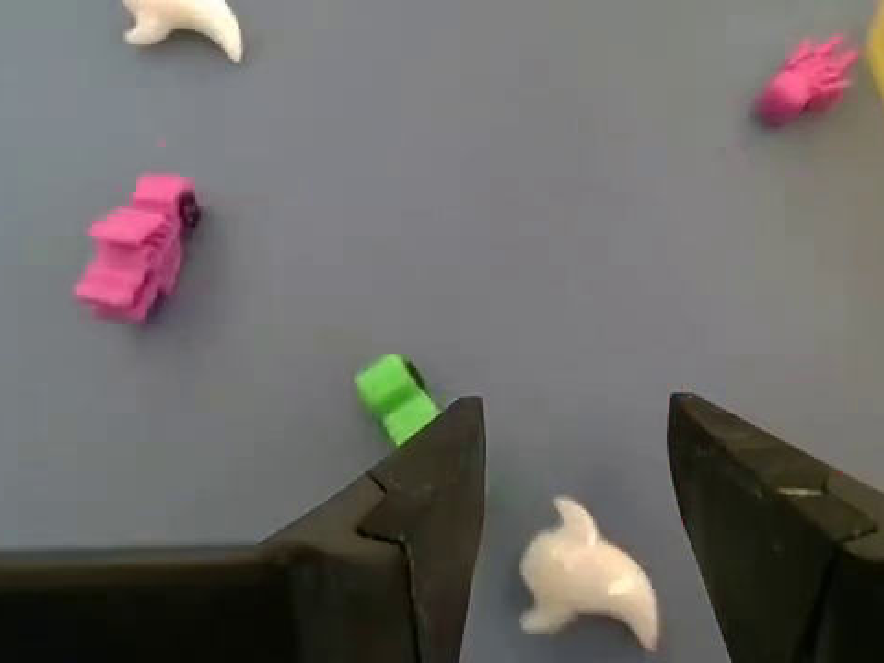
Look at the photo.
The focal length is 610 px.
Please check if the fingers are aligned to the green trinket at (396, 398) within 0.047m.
yep
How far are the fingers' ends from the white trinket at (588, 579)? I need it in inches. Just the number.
1.2
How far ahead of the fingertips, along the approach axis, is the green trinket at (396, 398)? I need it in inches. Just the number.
0.5
